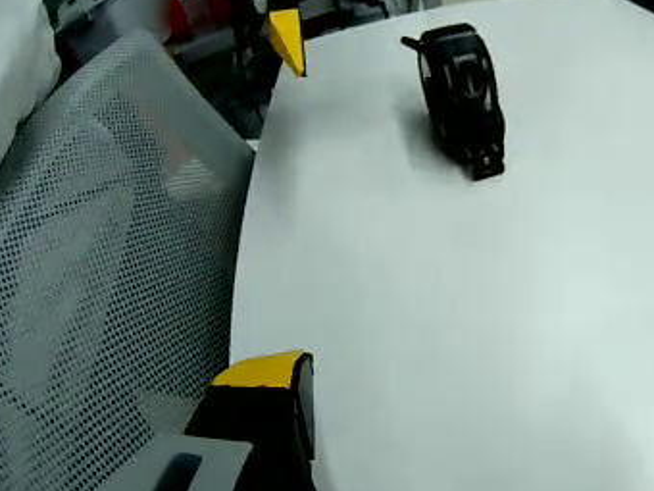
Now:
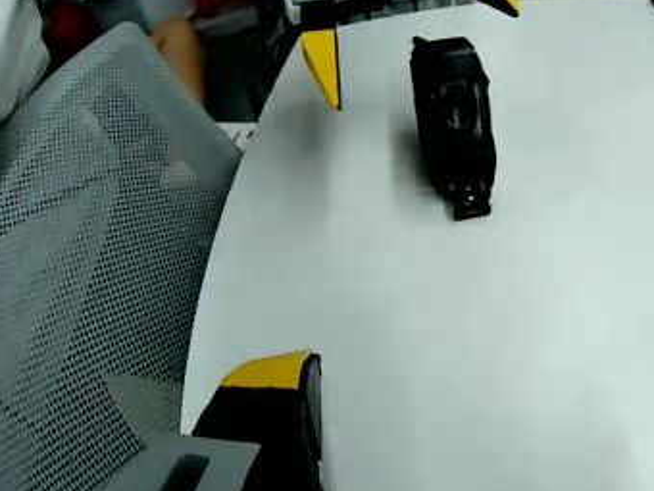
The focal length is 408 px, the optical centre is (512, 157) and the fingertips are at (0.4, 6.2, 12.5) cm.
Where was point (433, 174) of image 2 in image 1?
[447, 144]
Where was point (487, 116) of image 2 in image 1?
[494, 86]
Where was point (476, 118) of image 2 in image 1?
[485, 88]
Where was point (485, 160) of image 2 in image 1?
[495, 126]
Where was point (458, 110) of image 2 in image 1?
[472, 80]
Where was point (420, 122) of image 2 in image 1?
[428, 101]
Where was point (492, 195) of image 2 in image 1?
[501, 158]
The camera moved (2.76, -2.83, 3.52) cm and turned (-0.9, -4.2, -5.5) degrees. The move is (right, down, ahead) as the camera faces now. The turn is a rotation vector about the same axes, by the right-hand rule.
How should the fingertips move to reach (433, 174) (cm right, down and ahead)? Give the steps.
Match in image 1: (447, 144)
Lens distortion: small
With the camera's turn undone = (447, 144) rotated by (0.9, 4.2, 5.5) degrees = (479, 133)
Disparity in x = 479 - 433 = 46 px
Pixels from centre = 479 - 512 = -33 px
Depth = (focal length · move right - pixels from centre · move ahead) / disparity = (408 · 2.76 - (-33) · 3.52) / 46 = (1126.08 - (-116.16)) / 46 = 1242.24 / 46 = 27.0 cm
Right of the camera = (x - centre x) · depth / focal length = (433 - 512) · 27.0 / 408 = -5.2 cm
Down from the camera = (y - centre y) · depth / focal length = (174 - 157) · 27.0 / 408 = 1.1 cm
Offset = (right, down, depth) - fingertips = (-5.2, 1.1, 27.0) - (0.4, 6.2, 12.5) = (-5.6, -5.1, 14.5) cm
Between the fingers? no
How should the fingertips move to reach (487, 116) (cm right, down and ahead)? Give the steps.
Match in image 1: (494, 86)
Lens distortion: small
With the camera's turn undone = (494, 86) rotated by (0.9, 4.2, 5.5) degrees = (531, 79)
Disparity in x = 531 - 487 = 44 px
Pixels from centre = 531 - 512 = 19 px
Depth = (focal length · move right - pixels from centre · move ahead) / disparity = (408 · 2.76 - 19 · 3.52) / 44 = (1126.08 - 66.88) / 44 = 1059.2 / 44 = 24.1 cm
Right of the camera = (x - centre x) · depth / focal length = (487 - 512) · 24.1 / 408 = -1.5 cm
Down from the camera = (y - centre y) · depth / focal length = (116 - 157) · 24.1 / 408 = -2.4 cm
Offset = (right, down, depth) - fingertips = (-1.5, -2.4, 24.1) - (0.4, 6.2, 12.5) = (-1.9, -8.6, 11.6) cm
Between the fingers? no
